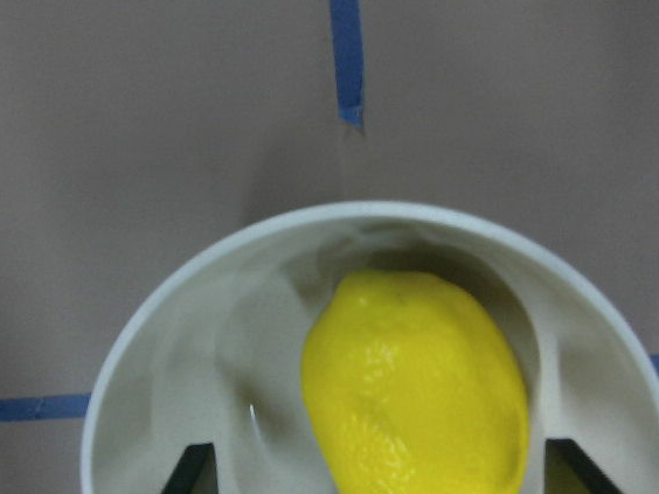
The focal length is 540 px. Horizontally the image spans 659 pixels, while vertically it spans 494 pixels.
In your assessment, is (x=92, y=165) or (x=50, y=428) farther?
(x=50, y=428)

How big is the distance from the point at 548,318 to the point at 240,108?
4.90 inches

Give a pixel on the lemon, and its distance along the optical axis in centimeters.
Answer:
[416, 404], 15.0 centimeters

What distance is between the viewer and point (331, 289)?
0.637 feet

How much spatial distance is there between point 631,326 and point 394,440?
4.09 inches

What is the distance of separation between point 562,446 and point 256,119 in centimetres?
14.0

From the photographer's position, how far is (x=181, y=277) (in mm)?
130

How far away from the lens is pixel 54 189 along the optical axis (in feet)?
0.668

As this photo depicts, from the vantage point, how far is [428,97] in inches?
7.32

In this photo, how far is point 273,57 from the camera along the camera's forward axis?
0.188 metres

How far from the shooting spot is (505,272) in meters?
0.174

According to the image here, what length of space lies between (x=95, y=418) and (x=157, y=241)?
0.079 meters

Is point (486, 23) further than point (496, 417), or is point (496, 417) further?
point (486, 23)

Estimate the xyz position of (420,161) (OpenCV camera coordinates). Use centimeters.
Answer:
(3.2, -3.0, 19.0)

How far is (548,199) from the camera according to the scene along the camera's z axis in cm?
18.9

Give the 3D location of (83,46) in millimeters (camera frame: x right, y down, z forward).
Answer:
(-86, -71, 193)

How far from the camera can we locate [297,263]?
18.5cm

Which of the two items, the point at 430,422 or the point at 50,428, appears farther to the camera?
the point at 50,428
